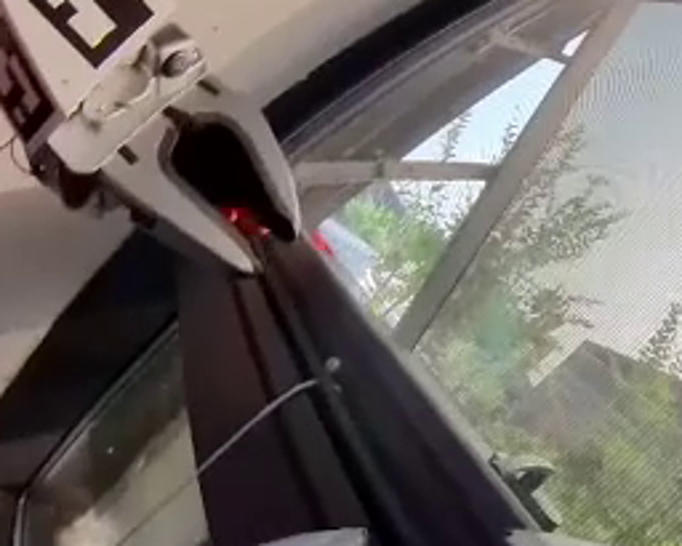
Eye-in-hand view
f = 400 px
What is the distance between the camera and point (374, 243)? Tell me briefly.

Point (374, 243) appears at a camera distance of 60.6 cm.

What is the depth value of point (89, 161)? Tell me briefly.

Seen from the camera, point (89, 161) lies at a depth of 19.7 cm.

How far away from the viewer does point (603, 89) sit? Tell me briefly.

Looking through the camera, point (603, 89) is about 52.1 cm away.

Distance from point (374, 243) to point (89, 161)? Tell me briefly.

Measured in 3D, the distance from point (89, 161) to point (374, 243) is 44.5 cm.

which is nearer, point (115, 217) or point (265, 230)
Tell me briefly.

Of point (265, 230) and point (115, 217), the one nearer the lens is point (265, 230).

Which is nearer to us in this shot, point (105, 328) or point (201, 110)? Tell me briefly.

Of point (105, 328) and point (201, 110), the lower depth value goes to point (201, 110).

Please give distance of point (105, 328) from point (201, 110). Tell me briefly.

The direct distance between point (105, 328) and point (201, 110) works out to 39.6 cm.

